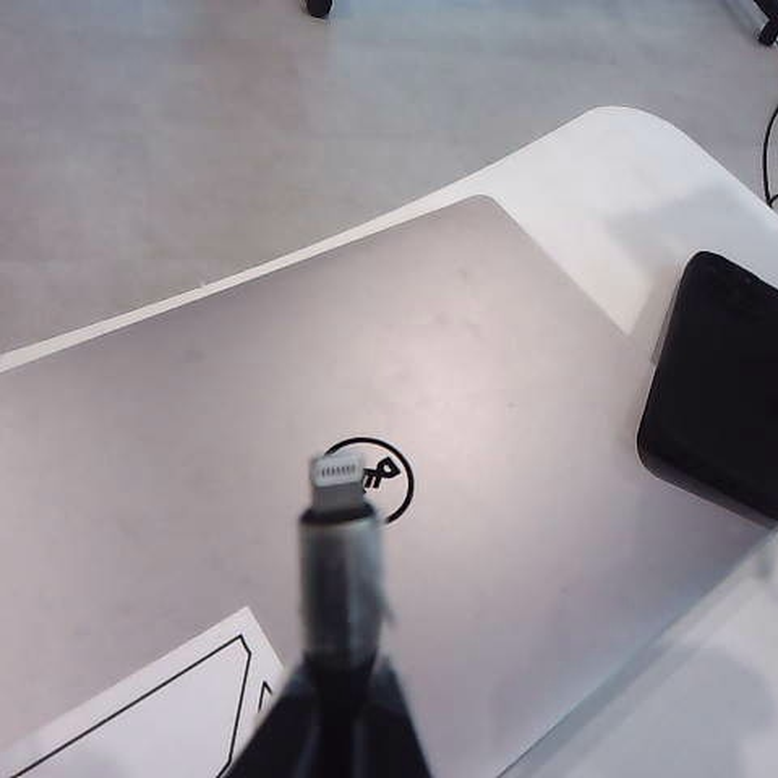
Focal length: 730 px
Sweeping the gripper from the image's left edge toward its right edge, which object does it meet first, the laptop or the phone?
the laptop
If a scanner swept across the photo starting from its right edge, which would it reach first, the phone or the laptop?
the phone
